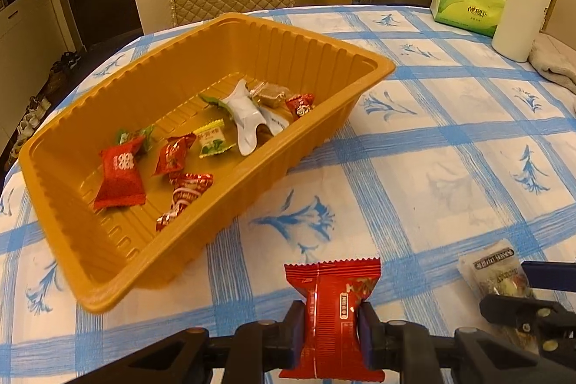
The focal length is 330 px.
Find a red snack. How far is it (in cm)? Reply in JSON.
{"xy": [335, 317], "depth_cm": 14.5}
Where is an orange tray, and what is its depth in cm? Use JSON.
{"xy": [298, 41], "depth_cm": 26.6}
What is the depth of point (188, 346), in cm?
8.0
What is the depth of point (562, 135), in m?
0.32
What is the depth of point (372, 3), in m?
1.08
